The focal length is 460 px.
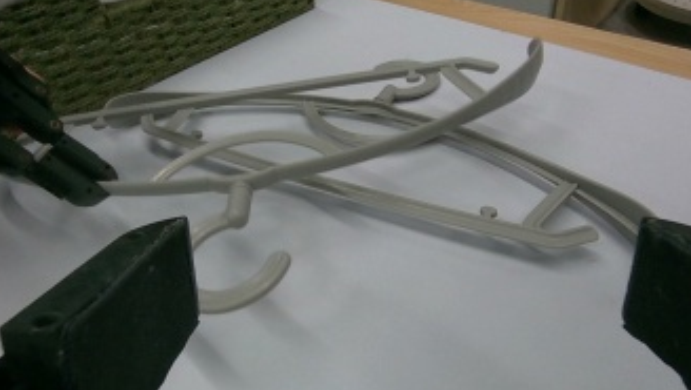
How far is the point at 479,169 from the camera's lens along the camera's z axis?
1.021 ft

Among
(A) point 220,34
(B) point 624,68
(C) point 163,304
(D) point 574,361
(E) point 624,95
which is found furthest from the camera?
(A) point 220,34

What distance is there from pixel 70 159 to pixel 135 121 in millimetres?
135

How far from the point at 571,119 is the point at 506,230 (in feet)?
0.459

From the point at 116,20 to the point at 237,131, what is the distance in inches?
6.05

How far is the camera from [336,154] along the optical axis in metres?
0.320

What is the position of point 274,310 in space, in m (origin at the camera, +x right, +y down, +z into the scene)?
(-0.038, 0.063, 0.249)

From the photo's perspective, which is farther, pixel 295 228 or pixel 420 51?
pixel 420 51

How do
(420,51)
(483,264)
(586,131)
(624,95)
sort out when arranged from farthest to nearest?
(420,51)
(624,95)
(586,131)
(483,264)

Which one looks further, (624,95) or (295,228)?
(624,95)

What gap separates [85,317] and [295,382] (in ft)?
0.566

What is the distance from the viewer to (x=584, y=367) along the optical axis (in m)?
0.204

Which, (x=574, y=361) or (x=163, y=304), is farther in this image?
(x=574, y=361)

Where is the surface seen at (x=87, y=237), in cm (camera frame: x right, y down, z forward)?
(-17.1, 2.8, 31.1)

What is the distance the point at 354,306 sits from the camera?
245 mm

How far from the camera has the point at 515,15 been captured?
19.71 inches

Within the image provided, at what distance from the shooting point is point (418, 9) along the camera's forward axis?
53.9cm

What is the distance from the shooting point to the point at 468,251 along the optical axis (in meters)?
0.262

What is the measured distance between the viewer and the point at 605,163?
0.300 metres

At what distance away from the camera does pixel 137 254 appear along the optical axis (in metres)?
0.077

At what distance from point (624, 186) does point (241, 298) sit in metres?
0.245

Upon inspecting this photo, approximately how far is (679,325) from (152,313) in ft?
0.305

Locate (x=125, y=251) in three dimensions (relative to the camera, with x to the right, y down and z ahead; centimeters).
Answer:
(-3.7, 1.0, 7.8)
